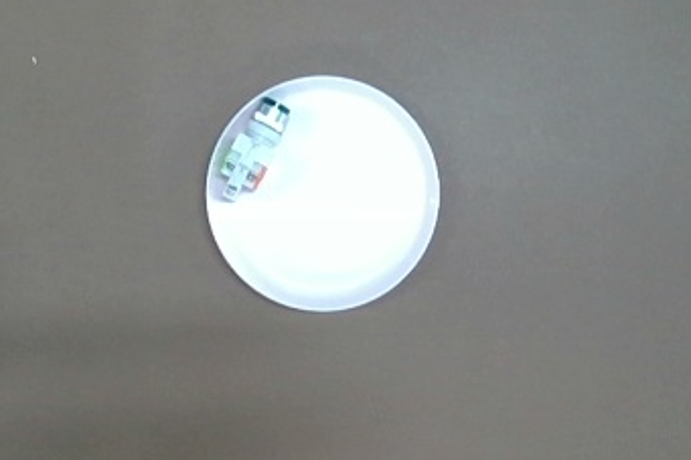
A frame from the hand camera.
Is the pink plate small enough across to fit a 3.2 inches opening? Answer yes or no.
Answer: No.
